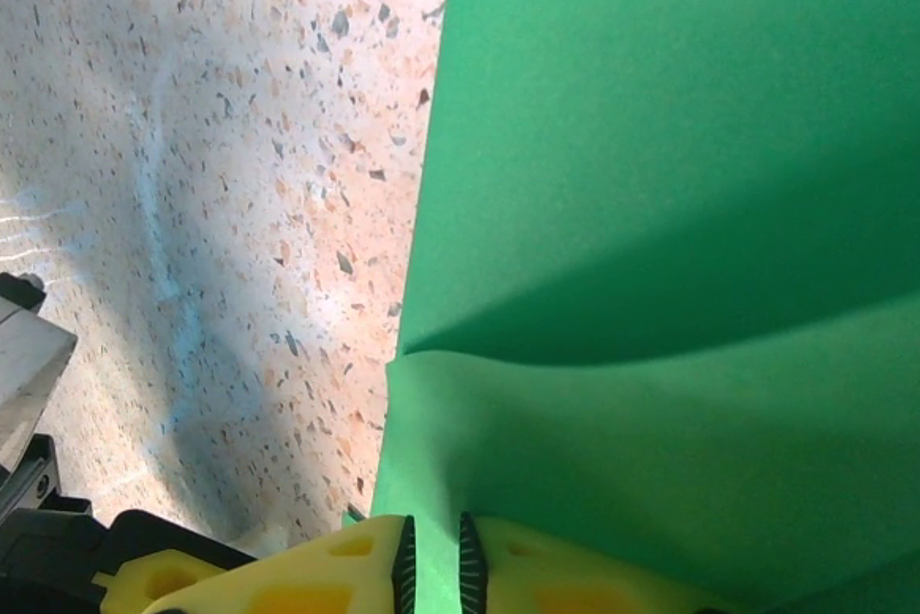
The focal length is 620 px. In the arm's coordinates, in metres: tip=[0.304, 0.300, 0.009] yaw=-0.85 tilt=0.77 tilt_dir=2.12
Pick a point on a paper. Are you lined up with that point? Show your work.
Paper: pixel (664, 165)
Spot straight below the gripper: (454, 534)
Error right in the image ≈ 0.027 m
Error up in the image ≈ 0.057 m
Image right, in the arm's axes = (cos(yaw), sin(yaw)) = (cos(-0.85), sin(-0.85)) = (0.660, -0.751)
Image up, in the arm's axes = (-sin(yaw), cos(yaw)) = (0.751, 0.660)
Move = error right × image right + error up × image up = 0.027 × (0.660, -0.751) + 0.057 × (0.751, 0.660) = (0.061, 0.017) m
Target = tip + move = (0.304, 0.300) + (0.061, 0.017) = (0.365, 0.317) m
Length of the move = √(0.061² + 0.017²) = 0.063 m
Lined up (within 0.02 m)? 0.063 ≥ 0.02, so no
